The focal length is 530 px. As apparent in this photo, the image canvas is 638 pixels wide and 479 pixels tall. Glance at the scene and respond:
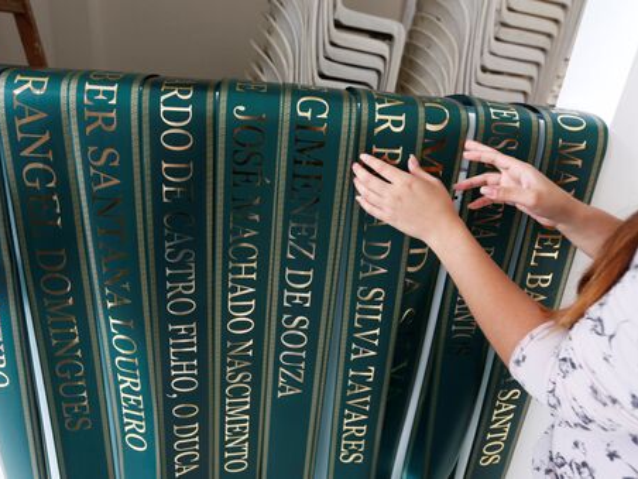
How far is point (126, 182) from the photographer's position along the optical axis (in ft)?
2.31

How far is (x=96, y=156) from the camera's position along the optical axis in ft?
2.24

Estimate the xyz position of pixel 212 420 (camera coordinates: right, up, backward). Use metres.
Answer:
(-0.19, -0.32, -0.92)

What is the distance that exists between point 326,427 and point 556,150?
61cm

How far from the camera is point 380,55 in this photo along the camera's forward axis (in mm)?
1437

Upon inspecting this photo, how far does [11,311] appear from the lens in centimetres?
78

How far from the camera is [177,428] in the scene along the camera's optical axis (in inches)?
35.5

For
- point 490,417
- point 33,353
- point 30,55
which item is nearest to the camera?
point 33,353

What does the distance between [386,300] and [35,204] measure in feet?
1.75

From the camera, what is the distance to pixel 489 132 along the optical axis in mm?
761

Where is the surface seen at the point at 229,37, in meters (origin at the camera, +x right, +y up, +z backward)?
(-0.33, 0.74, -1.91)

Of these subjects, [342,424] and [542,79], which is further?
[542,79]

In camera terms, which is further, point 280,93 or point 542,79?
point 542,79

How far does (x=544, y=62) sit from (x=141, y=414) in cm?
146

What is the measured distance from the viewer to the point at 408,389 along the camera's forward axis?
3.19 feet

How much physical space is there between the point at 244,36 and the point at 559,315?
161cm

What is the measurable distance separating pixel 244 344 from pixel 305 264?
17 centimetres

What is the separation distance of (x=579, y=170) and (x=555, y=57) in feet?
3.22

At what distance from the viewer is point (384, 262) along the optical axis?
0.81m

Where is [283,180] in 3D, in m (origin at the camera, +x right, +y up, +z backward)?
(-0.05, 0.08, -0.73)

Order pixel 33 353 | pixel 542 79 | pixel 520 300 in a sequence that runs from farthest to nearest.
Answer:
pixel 542 79
pixel 33 353
pixel 520 300

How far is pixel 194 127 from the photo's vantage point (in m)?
0.68

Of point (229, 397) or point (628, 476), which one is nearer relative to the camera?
point (628, 476)
